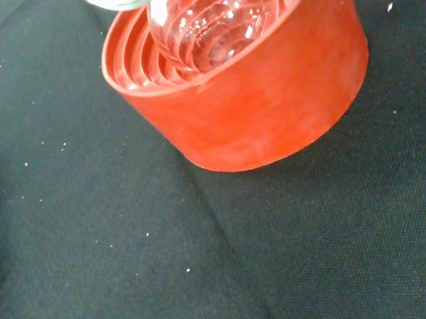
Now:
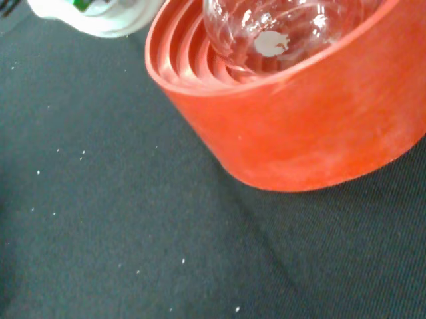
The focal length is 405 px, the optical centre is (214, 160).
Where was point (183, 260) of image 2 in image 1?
[147, 234]
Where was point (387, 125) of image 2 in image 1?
[301, 113]
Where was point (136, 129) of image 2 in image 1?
[109, 121]
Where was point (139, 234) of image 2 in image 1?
[112, 214]
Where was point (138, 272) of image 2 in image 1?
[111, 246]
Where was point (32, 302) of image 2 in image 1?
[25, 276]
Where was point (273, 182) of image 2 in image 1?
[218, 164]
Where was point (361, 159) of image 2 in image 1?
[284, 141]
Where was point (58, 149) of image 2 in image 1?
[42, 142]
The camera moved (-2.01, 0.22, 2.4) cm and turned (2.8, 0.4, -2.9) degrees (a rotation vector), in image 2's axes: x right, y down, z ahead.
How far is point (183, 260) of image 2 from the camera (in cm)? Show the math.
In image 1: (147, 234)
Lens distortion: small
With the camera's turn undone = (147, 234) rotated by (-2.8, -0.4, 2.9) degrees = (139, 251)
Shift in x = 139 − 183 = -44 px
Pixels from centre = 139 − 214 = -75 px
Depth = (focal length × move right − pixels from centre × move ahead) ÷ shift = (405 × (-2.01) − (-75) × 2.4) ÷ (-44) = (-814.05 − (-180)) ÷ (-44) = -634.05 ÷ (-44) = 14.4 cm
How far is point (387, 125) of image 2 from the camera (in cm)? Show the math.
In image 1: (301, 113)
Lens distortion: small
With the camera's turn undone = (301, 113) rotated by (-2.8, -0.4, 2.9) degrees = (299, 137)
Shift in x = 299 − 387 = -88 px
Pixels from centre = 299 − 214 = 85 px
Depth = (focal length × move right − pixels from centre × move ahead) ÷ shift = (405 × (-2.01) − 85 × 2.4) ÷ (-88) = (-814.05 − 204) ÷ (-88) = -1018.05 ÷ (-88) = 11.6 cm
